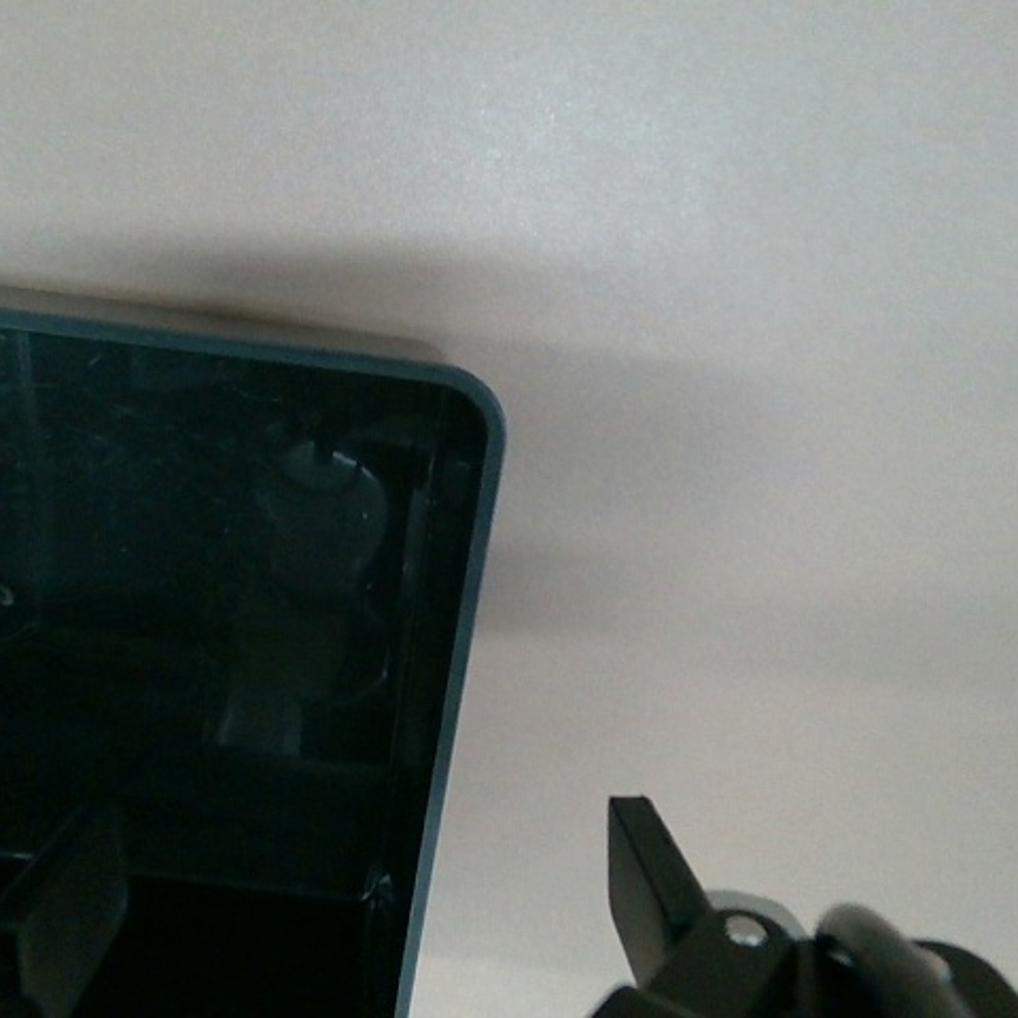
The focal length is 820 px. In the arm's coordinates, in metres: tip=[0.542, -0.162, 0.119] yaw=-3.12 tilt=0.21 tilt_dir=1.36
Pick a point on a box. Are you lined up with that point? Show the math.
Box: pixel (448, 703)
Going straight down, the gripper lands at: (402, 580)
Error right in the picture ≈ 0.016 m
Error up in the picture ≈ -0.001 m
Picture right, in the arm's axes = (cos(yaw), sin(yaw)) = (cos(-3.12), sin(-3.12)) = (-1.000, -0.022)
Picture up, in the arm's axes = (-sin(yaw), cos(yaw)) = (0.022, -1.000)
Move = error right · picture right + error up · picture up = 0.016 · (-1.000, -0.022) + (-0.001) · (0.022, -1.000) = (-0.016, 0.001) m
Target = tip + move = (0.542, -0.162) + (-0.016, 0.001) = (0.526, -0.161) m
Length of the move = √((-0.016)² + 0.001²) = 0.016 m
Lined up (within 0.02 m)? 0.016 < 0.02, so yes
